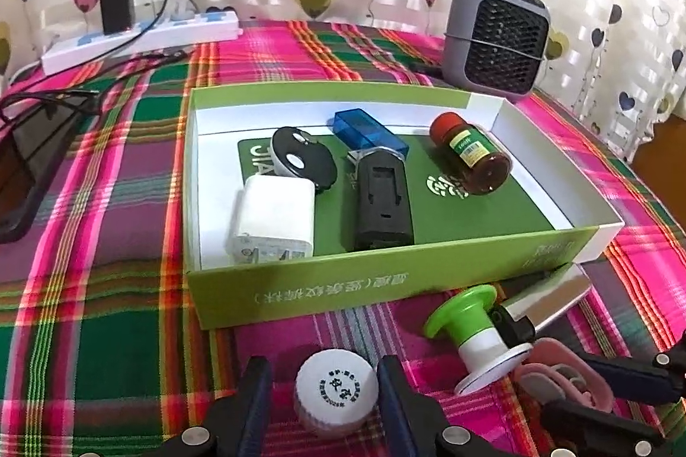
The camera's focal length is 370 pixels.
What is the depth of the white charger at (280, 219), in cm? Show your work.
Real size ≈ 3.2 cm
Opposite edges: (235, 218), (313, 221)
Size in pixels = √((313 - 235)² + (221 - 218)²) = 78 px
Depth = focal length × real size / size in pixels = 370 × 3.2 / 78 = 15.2 cm
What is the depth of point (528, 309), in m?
0.149
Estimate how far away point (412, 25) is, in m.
0.490
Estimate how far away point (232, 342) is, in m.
0.135
